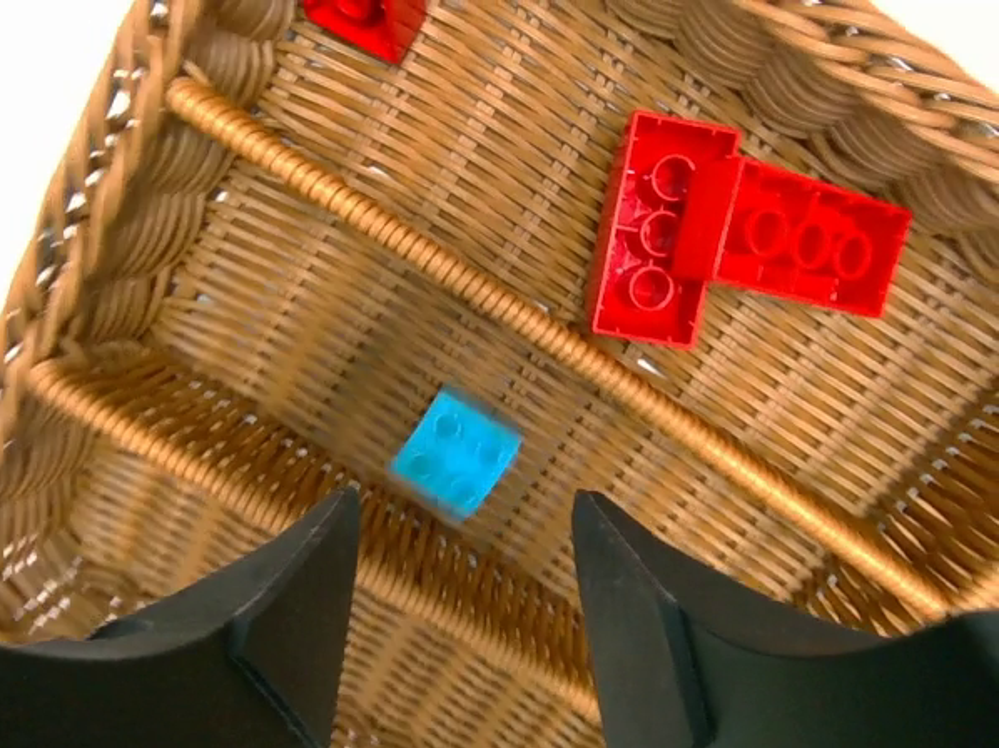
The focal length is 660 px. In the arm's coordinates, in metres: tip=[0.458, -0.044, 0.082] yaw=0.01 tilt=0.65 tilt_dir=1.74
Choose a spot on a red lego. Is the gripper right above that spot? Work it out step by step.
Red lego: pixel (770, 229)
Going straight down, the gripper lands at: (491, 432)
Error right in the image ≈ 0.078 m
Error up in the image ≈ 0.062 m
Image right, in the arm's axes = (cos(yaw), sin(yaw)) = (cos(0.01), sin(0.01)) = (1.000, 0.010)
Image up, in the arm's axes = (-sin(yaw), cos(yaw)) = (-0.010, 1.000)
Move = error right × image right + error up × image up = 0.078 × (1.000, 0.010) + 0.062 × (-0.010, 1.000) = (0.077, 0.063) m
New position = tip + move = (0.458, -0.044) + (0.077, 0.063) = (0.535, 0.019) m
Distance to move = √(0.077² + 0.063²) = 0.099 m
Lined up (within 0.02 m)? 0.099 ≥ 0.02, so no
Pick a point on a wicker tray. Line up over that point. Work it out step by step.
Wicker tray: pixel (233, 326)
Going straight down, the gripper lands at: (491, 432)
Error right in the image ≈ -0.093 m
Error up in the image ≈ 0.033 m
Image right, in the arm's axes = (cos(yaw), sin(yaw)) = (cos(0.01), sin(0.01)) = (1.000, 0.010)
Image up, in the arm's axes = (-sin(yaw), cos(yaw)) = (-0.010, 1.000)
Move = error right × image right + error up × image up = -0.093 × (1.000, 0.010) + 0.033 × (-0.010, 1.000) = (-0.093, 0.032) m
New position = tip + move = (0.458, -0.044) + (-0.093, 0.032) = (0.365, -0.012) m
Distance to move = √((-0.093)² + 0.032²) = 0.098 m
Already lined up (within 0.02 m)? 0.098 ≥ 0.02, so no
